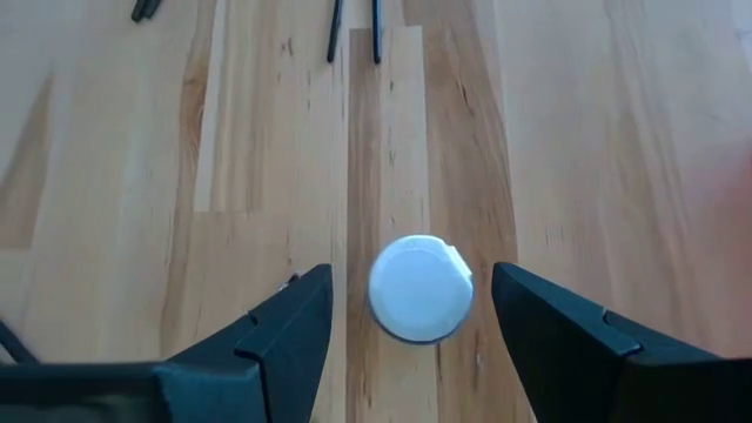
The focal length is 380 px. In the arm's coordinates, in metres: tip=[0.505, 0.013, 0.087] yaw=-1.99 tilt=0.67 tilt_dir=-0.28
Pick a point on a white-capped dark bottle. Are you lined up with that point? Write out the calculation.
White-capped dark bottle: pixel (422, 289)
Going straight down, the gripper lands at: (420, 275)
Gap right in the image ≈ 0.000 m
Gap up in the image ≈ -0.005 m
Image right, in the arm's axes = (cos(yaw), sin(yaw)) = (cos(-1.99), sin(-1.99)) = (-0.407, -0.913)
Image up, in the arm's axes = (-sin(yaw), cos(yaw)) = (0.913, -0.407)
Move = gap right · image right + gap up · image up = 0.000 · (-0.407, -0.913) + (-0.005) · (0.913, -0.407) = (-0.005, 0.002) m
Target = tip + move = (0.505, 0.013) + (-0.005, 0.002) = (0.500, 0.015) m
Length of the move = √((-0.005)² + 0.002²) = 0.005 m
Lined up (within 0.02 m)? 0.005 < 0.02, so yes
